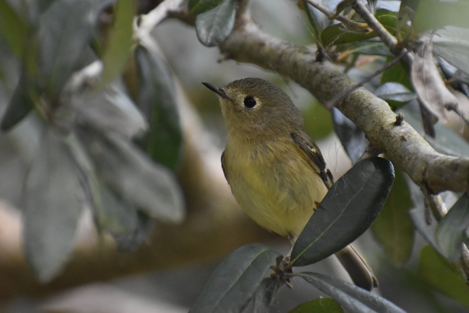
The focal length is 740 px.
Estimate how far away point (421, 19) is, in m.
0.220
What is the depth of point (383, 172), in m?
0.225
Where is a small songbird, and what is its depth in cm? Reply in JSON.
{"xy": [277, 164], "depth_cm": 30.0}
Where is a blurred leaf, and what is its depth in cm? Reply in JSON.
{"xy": [51, 206], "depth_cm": 28.8}
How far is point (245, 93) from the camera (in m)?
0.331
